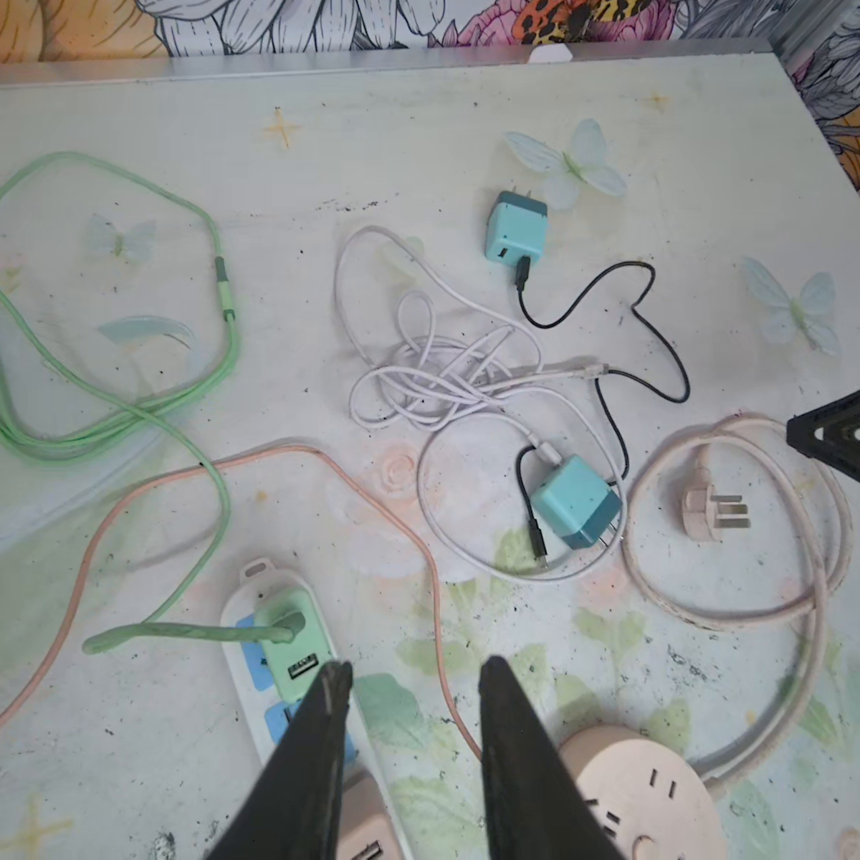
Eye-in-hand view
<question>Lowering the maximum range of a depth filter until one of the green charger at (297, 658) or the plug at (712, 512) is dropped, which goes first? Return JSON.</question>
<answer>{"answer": "the plug"}</answer>
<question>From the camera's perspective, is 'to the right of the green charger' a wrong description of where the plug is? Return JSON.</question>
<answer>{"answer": "no"}</answer>
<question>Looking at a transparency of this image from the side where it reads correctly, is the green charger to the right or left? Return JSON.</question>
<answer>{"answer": "left"}</answer>
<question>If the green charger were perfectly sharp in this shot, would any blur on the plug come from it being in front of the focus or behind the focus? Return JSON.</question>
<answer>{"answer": "behind the focus"}</answer>
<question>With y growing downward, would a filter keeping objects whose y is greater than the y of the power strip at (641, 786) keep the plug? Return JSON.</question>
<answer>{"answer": "no"}</answer>
